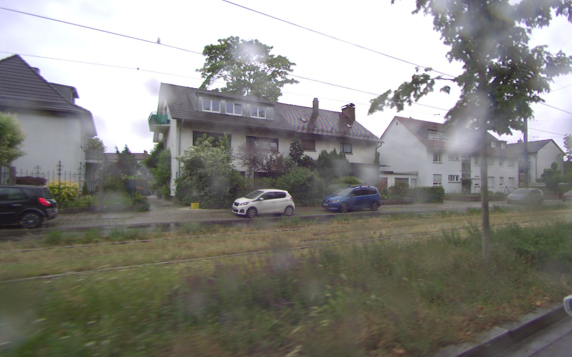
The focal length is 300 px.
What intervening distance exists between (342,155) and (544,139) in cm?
6311

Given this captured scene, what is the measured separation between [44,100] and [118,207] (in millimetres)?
11293

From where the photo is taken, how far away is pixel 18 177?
17745 mm

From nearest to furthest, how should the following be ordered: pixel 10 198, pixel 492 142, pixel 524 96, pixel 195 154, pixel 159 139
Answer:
pixel 524 96
pixel 10 198
pixel 195 154
pixel 159 139
pixel 492 142

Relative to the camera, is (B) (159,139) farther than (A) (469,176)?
No

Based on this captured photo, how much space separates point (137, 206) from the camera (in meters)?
17.1

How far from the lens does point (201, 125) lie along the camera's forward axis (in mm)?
24018

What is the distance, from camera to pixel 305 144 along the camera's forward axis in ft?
95.1

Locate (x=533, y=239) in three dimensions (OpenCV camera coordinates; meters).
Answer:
(4.61, 1.09, 5.59)

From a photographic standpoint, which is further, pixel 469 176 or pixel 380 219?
pixel 469 176

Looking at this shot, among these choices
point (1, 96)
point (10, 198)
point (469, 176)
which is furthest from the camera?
point (469, 176)

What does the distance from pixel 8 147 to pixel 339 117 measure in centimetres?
2911

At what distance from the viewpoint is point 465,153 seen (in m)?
42.2

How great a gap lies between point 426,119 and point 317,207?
107 feet

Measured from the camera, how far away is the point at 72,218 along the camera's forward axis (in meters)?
13.7

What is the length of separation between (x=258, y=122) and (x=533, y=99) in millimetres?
22190

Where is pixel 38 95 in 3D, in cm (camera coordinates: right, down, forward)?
(-1770, -572, 2156)

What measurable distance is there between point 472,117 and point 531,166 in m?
75.6

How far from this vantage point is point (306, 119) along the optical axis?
30.8 m

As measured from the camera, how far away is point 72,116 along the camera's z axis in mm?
22199

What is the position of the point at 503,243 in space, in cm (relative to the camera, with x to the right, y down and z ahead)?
(392, 113, 542)

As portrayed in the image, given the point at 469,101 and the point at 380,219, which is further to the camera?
the point at 380,219

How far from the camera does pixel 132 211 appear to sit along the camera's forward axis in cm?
1604
